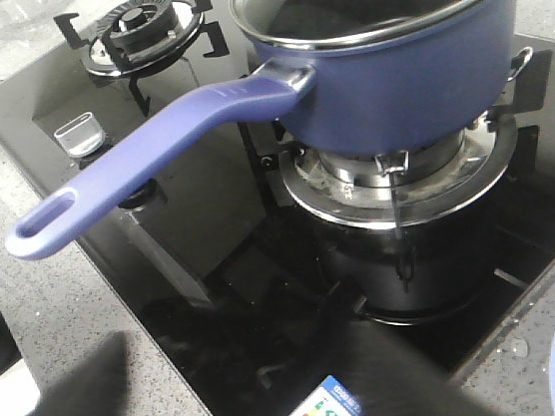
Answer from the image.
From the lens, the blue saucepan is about 10 in away.
